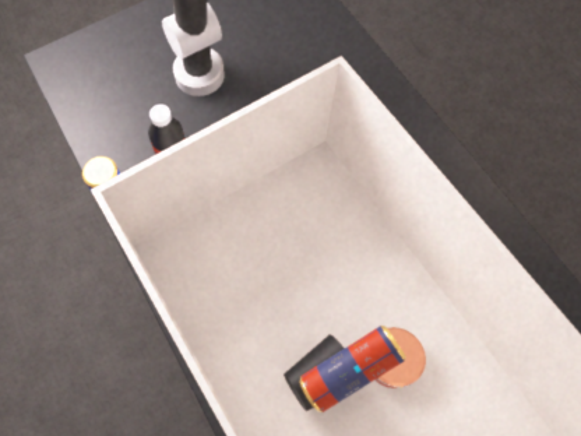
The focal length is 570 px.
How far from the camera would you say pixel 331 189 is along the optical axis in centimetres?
98.2

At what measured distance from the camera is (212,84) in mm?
1031

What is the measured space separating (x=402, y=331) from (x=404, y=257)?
13.4 centimetres

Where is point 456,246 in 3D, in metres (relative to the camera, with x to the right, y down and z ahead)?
(0.226, 0.039, 0.807)

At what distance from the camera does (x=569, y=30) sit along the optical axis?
2.069 meters

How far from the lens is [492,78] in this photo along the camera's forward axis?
6.486ft

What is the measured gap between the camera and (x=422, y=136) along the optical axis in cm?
103.4

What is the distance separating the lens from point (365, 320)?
2.937ft

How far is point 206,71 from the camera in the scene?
1021 millimetres

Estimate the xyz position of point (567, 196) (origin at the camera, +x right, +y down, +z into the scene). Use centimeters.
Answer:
(83.6, -6.6, 181.3)

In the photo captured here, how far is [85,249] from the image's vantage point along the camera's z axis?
1676 millimetres

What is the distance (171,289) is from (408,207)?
0.392 meters

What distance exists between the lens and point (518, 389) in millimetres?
867

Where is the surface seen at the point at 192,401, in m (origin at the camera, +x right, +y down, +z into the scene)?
(-0.269, 0.499, 1.521)
